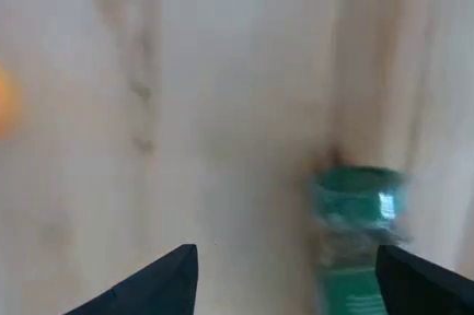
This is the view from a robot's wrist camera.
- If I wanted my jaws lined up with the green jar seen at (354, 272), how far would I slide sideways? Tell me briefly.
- From here, 3.5 centimeters right.
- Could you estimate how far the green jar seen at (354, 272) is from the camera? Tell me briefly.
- I'd estimate 16.2 centimeters.
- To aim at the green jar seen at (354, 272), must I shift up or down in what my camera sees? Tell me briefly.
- In the picture, down.
